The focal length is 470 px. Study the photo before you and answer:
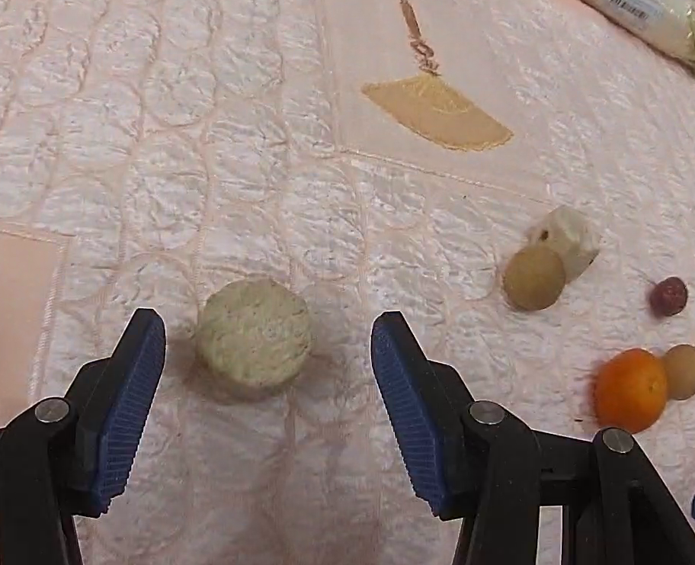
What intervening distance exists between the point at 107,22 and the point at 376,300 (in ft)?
0.531

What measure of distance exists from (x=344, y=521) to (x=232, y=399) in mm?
51

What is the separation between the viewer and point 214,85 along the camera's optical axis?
166mm

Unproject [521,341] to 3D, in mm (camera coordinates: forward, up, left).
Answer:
(171, -24, -67)

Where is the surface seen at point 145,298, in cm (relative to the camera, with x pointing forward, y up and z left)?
(13.1, -0.6, 6.0)

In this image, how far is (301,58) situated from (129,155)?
3.47 inches

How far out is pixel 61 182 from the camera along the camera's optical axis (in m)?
0.133

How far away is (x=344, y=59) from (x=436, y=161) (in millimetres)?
62

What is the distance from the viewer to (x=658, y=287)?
0.199 meters

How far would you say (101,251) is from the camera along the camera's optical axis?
5.15 inches

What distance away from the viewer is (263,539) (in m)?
0.120

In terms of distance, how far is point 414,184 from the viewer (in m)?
0.180

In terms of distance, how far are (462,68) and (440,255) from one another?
112mm

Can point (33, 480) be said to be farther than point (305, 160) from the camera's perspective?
No

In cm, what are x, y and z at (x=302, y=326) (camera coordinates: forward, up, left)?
(12.7, -1.2, 1.2)

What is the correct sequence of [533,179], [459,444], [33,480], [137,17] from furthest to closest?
1. [533,179]
2. [137,17]
3. [459,444]
4. [33,480]

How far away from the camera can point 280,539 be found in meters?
0.121

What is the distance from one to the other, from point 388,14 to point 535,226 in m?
0.132

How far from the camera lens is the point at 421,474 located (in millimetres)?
84

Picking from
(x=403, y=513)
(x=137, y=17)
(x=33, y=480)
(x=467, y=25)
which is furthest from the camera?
(x=467, y=25)

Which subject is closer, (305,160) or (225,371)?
(225,371)

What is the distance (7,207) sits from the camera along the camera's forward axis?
12.3 centimetres

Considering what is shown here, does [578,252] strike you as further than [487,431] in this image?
Yes
